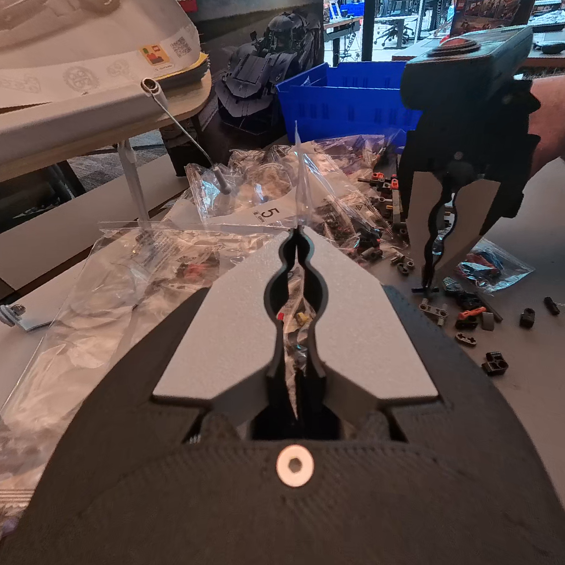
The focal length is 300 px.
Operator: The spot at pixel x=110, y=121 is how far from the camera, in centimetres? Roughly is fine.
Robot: 20 cm
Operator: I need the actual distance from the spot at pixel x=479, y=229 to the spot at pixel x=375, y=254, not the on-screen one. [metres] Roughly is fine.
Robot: 0.11 m
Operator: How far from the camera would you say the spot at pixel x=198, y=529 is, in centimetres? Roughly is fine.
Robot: 5 cm
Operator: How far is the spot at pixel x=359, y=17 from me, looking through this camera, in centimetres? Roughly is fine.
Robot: 287 cm
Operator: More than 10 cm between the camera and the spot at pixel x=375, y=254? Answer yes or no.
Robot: Yes
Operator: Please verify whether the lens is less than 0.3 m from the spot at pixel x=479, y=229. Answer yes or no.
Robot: Yes
